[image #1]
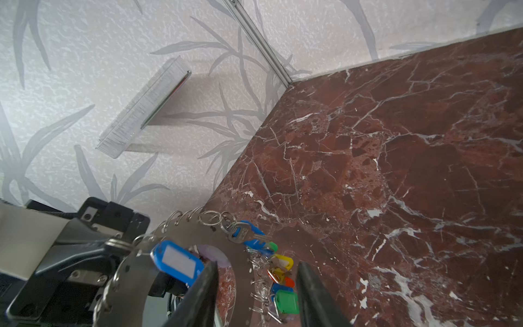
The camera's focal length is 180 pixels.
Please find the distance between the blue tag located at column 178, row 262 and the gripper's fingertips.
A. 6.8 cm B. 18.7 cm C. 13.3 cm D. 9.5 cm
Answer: A. 6.8 cm
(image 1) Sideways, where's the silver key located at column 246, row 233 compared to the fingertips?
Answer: 0.6 cm left
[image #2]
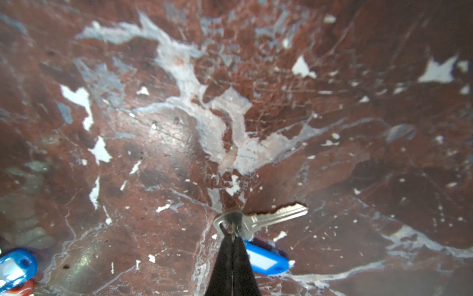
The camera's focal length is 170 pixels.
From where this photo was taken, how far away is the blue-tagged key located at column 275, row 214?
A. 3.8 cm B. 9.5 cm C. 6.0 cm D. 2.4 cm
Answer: B. 9.5 cm
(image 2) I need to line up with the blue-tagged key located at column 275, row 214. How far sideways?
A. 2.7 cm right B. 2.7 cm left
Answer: A. 2.7 cm right
